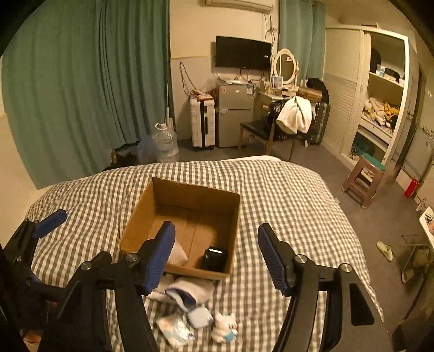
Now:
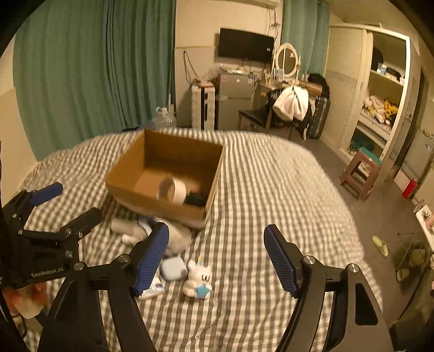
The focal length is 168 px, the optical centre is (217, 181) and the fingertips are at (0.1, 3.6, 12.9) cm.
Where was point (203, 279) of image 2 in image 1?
[230, 328]
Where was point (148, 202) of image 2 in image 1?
[170, 267]
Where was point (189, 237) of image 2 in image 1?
[211, 289]
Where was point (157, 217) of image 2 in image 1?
[179, 277]
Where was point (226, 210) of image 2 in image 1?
[245, 257]
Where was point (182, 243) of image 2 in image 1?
[206, 298]
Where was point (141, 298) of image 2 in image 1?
[174, 347]
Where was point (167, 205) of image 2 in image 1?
[190, 270]
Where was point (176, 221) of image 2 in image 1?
[198, 278]
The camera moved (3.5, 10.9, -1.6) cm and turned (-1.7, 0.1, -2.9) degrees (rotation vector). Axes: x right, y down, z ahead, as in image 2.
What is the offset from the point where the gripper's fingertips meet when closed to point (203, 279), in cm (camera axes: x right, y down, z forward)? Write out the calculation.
Match in image 1: (230, 328)
Lens distortion: too large to triangulate
Estimated depth ≈ 26.8 cm
Right of the camera ≈ -2.5 cm
Down from the camera ≈ 17.9 cm
Offset = (right, down, depth) - fingertips = (-2.5, 17.9, 26.8) - (0.1, 3.6, 12.9) = (-2.6, 14.3, 13.9) cm
Between the fingers? no
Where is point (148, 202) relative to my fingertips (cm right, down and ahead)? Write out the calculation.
Match in image 1: (170, 267)
Lens distortion: too large to triangulate
Estimated depth ≈ 29.6 cm
Right of the camera ≈ -13.1 cm
Down from the camera ≈ 3.9 cm
Offset = (right, down, depth) - fingertips = (-13.1, 3.9, 29.6) - (0.1, 3.6, 12.9) = (-13.2, 0.3, 16.7) cm
Between the fingers? no
